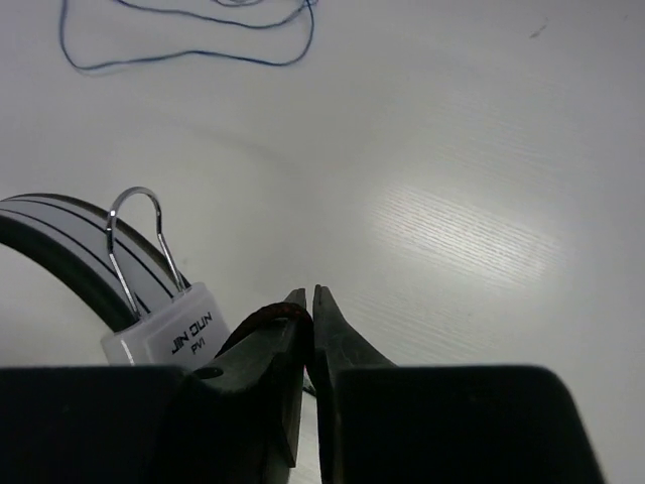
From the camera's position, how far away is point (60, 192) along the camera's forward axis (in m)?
0.37

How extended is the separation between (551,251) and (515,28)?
209mm

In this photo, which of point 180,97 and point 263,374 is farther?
point 180,97

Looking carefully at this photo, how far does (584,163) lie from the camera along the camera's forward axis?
1.124 feet

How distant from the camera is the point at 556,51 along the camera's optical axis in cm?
35.9

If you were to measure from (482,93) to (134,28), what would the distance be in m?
0.34

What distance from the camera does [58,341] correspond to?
35.0 centimetres

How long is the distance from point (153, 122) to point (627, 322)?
1.473 feet

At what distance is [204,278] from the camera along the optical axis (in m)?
0.35

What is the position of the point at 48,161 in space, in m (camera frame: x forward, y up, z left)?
(0.374, 0.079, 0.262)

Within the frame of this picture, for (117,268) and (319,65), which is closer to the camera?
(117,268)

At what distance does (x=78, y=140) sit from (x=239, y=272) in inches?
8.03

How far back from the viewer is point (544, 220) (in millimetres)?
338

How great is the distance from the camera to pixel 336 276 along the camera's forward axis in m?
0.34

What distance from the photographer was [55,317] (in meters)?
0.35

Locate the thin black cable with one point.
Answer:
[264,317]

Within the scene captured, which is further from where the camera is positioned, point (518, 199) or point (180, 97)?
point (180, 97)

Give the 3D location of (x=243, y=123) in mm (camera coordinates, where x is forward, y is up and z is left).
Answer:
(367, 112, 75)
